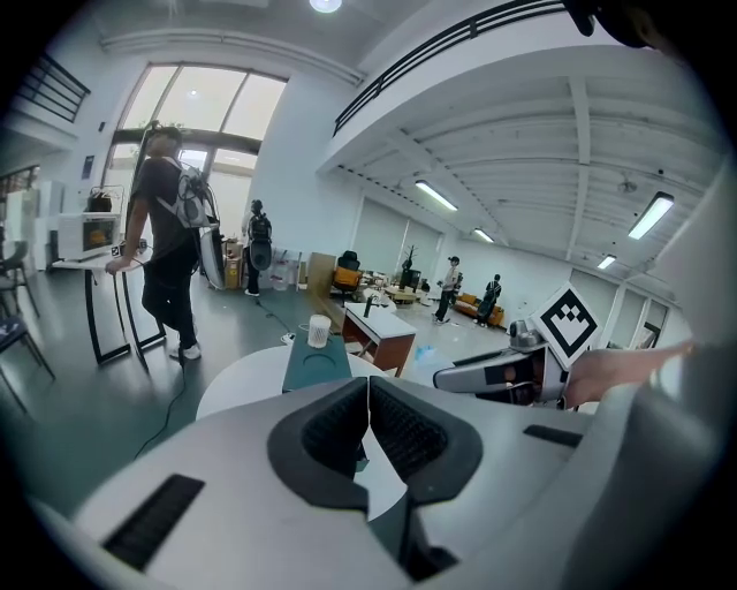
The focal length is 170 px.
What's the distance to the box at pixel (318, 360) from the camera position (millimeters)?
~414 millimeters
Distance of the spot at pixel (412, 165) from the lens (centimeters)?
~262.1 centimeters
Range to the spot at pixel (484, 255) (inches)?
~203.5 inches
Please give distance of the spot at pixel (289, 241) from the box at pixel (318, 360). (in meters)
~3.502 meters
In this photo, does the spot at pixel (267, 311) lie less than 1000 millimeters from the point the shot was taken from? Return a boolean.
false
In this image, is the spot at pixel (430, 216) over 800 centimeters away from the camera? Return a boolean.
false
